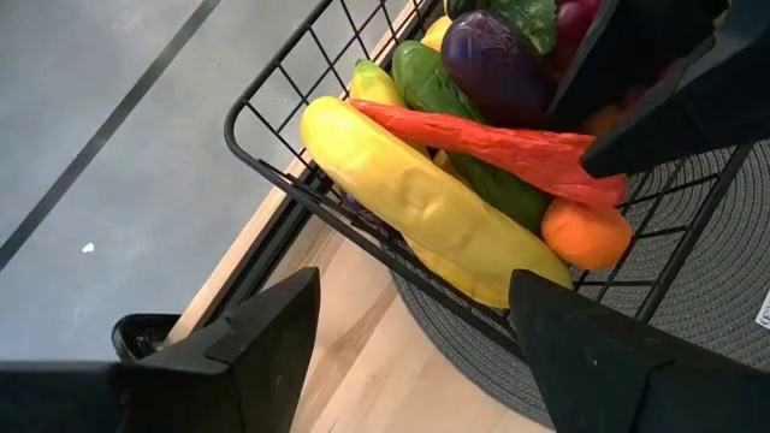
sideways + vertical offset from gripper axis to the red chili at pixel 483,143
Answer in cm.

right 3.6, up 2.6

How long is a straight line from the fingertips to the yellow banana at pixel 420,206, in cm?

7.2

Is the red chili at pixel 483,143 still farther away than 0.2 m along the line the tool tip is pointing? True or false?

false

